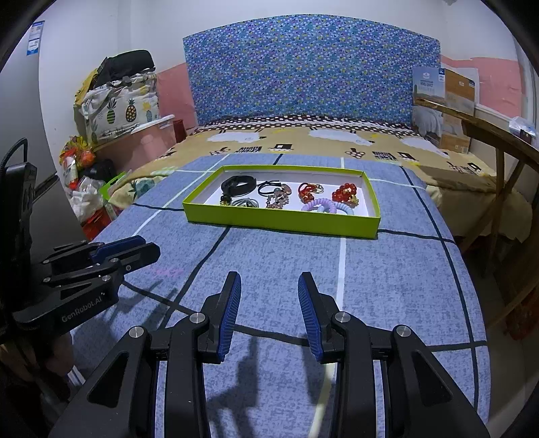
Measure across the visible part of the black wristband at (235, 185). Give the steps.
True size ≈ 6.2 cm
Endpoints: (221, 188), (256, 183)
Apparent size = √((256 - 221)² + (188 - 183)²) = 35 px
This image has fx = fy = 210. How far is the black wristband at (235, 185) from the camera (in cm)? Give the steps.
Depth = focal length · true size / apparent size = 210 · 6.2 / 35 = 37.2 cm
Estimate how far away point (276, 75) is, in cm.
116.6
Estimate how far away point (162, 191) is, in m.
0.413
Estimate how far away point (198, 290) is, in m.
0.201
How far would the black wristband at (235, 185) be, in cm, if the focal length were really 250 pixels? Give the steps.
Depth = focal length · true size / apparent size = 250 · 6.2 / 35 = 44.3 cm
